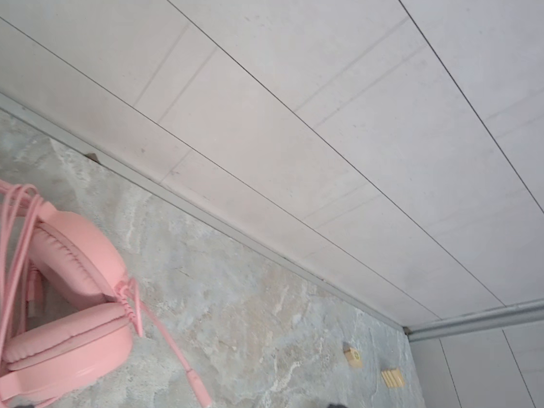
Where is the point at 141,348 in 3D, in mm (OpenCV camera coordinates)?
(-146, 154, 333)

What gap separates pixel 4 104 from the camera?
1.062 ft

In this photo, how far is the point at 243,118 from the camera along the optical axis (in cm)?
43.0

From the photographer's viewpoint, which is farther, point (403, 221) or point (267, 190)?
point (403, 221)

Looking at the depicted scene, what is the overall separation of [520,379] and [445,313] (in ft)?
0.539

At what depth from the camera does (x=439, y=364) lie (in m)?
0.915

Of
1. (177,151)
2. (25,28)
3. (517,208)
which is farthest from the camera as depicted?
(517,208)

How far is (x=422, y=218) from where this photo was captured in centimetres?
61.9

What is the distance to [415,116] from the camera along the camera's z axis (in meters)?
0.461

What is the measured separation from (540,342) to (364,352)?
37.5 cm

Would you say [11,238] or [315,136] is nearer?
[11,238]

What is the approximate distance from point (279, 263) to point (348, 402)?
25.2cm

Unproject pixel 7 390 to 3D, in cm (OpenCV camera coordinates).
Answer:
(-18.5, 12.4, 18.1)

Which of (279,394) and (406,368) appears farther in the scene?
(406,368)

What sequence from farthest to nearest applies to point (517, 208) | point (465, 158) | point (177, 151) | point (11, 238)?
point (517, 208) → point (465, 158) → point (177, 151) → point (11, 238)

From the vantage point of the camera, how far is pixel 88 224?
0.249 metres

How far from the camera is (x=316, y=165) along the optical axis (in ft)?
1.661

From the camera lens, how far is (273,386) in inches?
18.60

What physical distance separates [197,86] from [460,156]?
0.357 m

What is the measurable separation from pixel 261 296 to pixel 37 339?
0.382 metres

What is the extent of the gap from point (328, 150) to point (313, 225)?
16.5 centimetres

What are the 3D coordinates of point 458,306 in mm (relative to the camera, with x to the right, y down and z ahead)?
(411, 229, 886)

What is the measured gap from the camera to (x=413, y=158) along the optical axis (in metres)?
0.513
